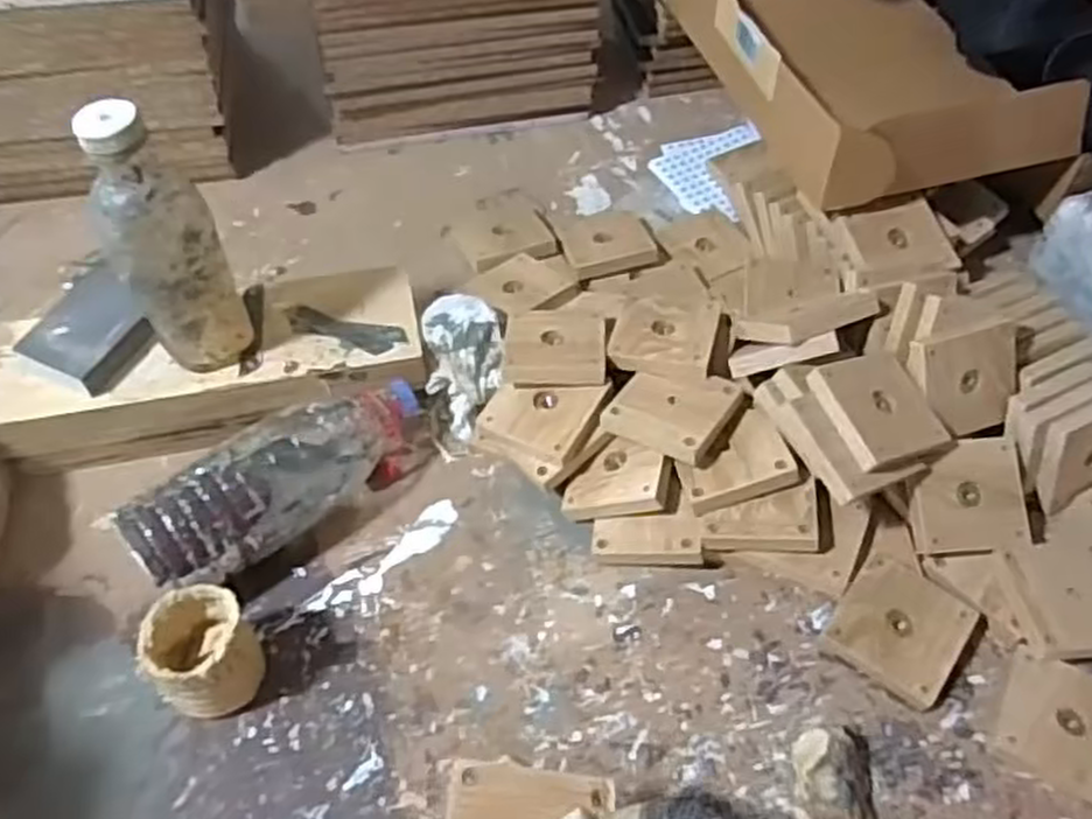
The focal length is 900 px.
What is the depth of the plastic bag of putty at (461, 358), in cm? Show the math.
Endpoints: (456, 293), (468, 441)
Real span ≈ 12.5 cm
Span in pixels = √((468 − 456)² + (441 − 293)²) = 148 px
Distance from the camera = focal length × real span / span in pixels = 900 × 12.5 / 148 = 76.0 cm
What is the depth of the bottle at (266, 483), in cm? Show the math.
Endpoints: (136, 561), (416, 395)
Real span ≈ 24.7 cm
Span in pixels = √((416 − 136)² + (561 − 395)²) = 326 px
Distance from the camera = focal length × real span / span in pixels = 900 × 24.7 / 326 = 68.2 cm
